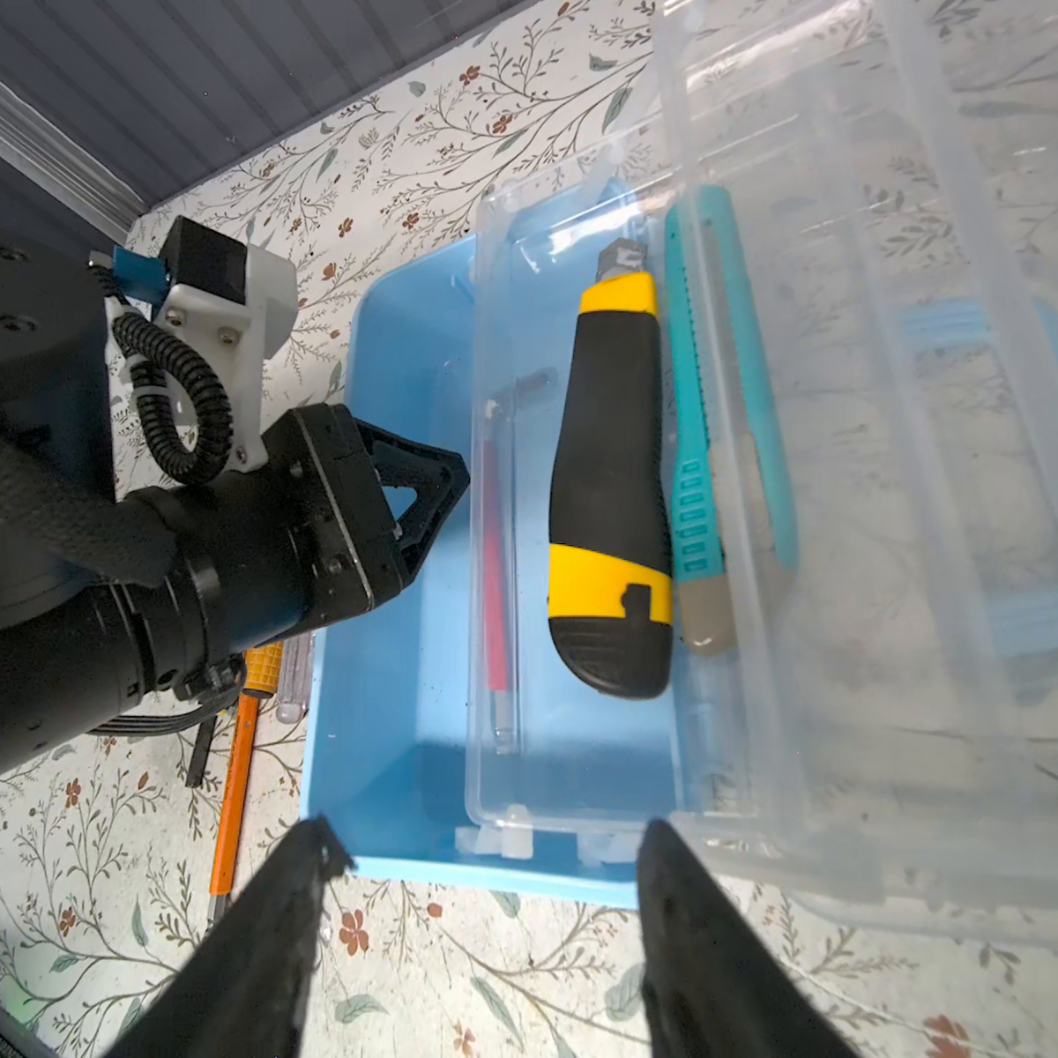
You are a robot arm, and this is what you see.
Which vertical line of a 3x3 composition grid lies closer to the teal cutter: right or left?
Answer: right
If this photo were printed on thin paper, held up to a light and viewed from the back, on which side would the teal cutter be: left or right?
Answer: left
